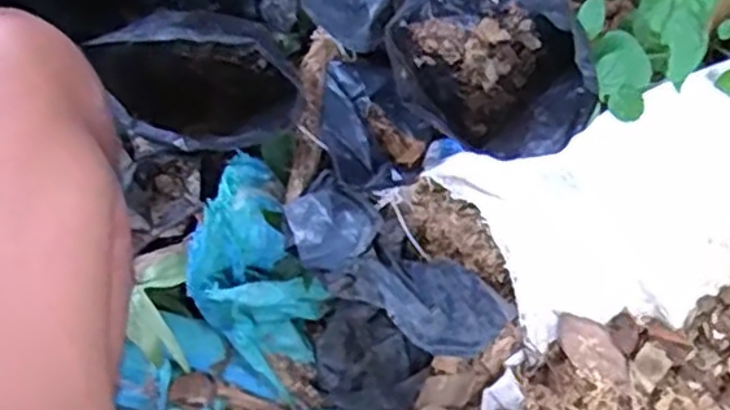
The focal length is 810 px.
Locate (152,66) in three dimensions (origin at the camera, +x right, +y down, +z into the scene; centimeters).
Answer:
(-18.2, -11.8, 69.7)

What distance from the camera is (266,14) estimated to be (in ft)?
2.274

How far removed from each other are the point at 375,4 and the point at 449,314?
229 mm

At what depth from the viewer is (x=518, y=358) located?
667 mm

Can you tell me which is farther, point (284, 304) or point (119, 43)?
point (284, 304)

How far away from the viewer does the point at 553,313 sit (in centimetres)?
66.1

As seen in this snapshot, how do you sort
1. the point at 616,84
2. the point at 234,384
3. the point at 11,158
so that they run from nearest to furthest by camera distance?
the point at 11,158, the point at 616,84, the point at 234,384

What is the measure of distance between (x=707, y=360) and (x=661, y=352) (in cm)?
3.7

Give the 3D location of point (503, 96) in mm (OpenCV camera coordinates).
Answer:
(105, -82, 608)

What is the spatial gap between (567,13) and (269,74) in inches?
11.70

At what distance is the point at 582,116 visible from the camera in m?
0.520

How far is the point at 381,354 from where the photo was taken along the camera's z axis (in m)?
0.646

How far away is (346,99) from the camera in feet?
1.962

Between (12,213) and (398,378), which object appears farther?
(398,378)

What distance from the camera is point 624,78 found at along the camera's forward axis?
0.536 metres

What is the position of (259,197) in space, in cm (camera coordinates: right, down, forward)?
(-8.3, -0.6, 65.1)

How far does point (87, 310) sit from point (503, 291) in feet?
1.201

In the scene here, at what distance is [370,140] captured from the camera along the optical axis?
1.946 ft

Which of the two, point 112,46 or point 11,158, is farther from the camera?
point 112,46

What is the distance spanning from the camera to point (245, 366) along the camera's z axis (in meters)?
0.705

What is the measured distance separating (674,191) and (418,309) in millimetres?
211

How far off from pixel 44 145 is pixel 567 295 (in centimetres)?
42.5

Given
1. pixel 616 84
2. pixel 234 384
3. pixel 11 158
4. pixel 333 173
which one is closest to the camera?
pixel 11 158
